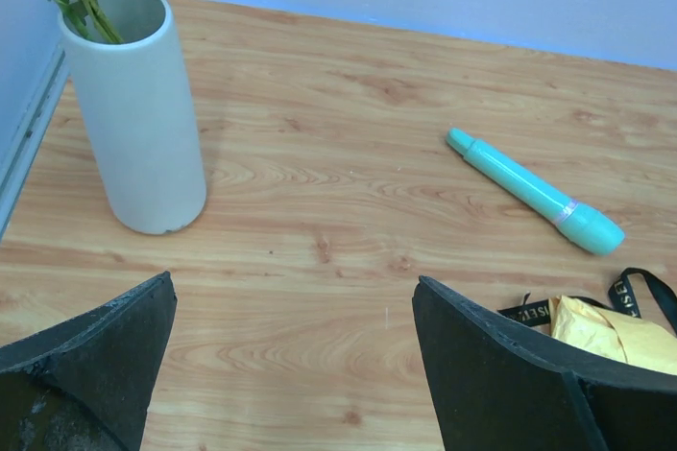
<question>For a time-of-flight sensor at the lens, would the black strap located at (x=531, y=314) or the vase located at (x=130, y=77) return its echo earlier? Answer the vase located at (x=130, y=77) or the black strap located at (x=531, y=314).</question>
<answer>the vase</answer>
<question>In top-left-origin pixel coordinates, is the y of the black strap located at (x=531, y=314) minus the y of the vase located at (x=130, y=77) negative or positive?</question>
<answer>positive</answer>
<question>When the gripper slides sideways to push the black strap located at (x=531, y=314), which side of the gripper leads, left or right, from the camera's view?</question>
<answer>right</answer>
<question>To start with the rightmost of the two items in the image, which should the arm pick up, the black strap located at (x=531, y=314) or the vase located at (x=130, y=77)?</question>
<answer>the black strap</answer>
